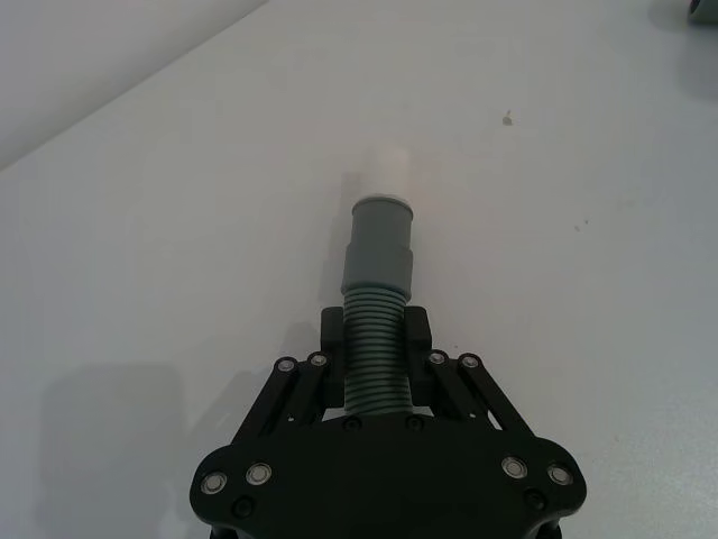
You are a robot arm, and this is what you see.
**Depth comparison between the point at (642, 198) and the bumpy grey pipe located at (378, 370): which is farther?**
point at (642, 198)

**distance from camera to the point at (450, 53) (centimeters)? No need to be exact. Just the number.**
24

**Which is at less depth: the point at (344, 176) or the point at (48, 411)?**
point at (48, 411)

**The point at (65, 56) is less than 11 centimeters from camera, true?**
No.

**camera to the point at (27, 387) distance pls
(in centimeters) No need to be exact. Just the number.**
18

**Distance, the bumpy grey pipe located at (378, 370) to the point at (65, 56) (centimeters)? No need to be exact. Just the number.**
26

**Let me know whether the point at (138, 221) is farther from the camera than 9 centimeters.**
Yes.

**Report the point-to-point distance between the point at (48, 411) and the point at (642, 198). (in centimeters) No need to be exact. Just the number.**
26

